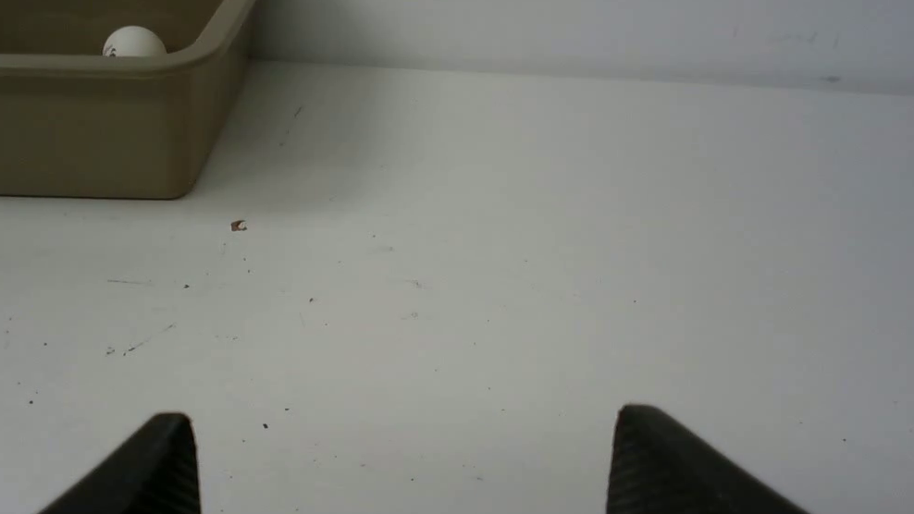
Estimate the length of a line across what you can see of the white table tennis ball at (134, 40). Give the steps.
Real size ≈ 3.4 cm
Edge pixels: (105, 41), (161, 40)
Size in the image = √((161 − 105)² + (41 − 40)²) = 56 px
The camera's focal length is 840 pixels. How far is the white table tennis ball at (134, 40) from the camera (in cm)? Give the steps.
Depth = focal length × real size ÷ size in the image = 840 × 3.4 ÷ 56 = 51.0 cm
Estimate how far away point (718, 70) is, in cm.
55.6
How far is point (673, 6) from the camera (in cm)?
53.7
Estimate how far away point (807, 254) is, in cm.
39.8
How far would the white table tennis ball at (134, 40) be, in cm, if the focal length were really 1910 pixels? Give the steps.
Depth = focal length × real size ÷ size in the image = 1910 × 3.4 ÷ 56 = 116.0 cm
